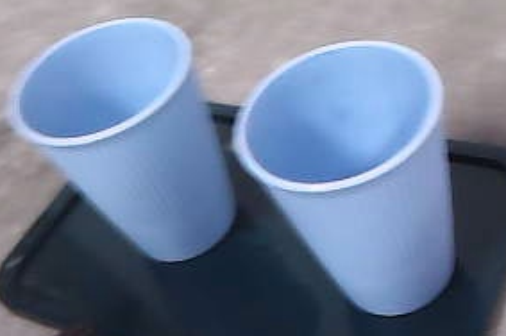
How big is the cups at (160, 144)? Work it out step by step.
Actual size ≈ 12.1 cm
Edge pixels: (60, 42), (233, 218)
Size in pixels = sqrt((233 - 60)^2 + (218 - 42)^2) = 247 px
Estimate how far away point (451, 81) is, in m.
0.465
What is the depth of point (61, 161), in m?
0.353
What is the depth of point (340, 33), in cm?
51.9
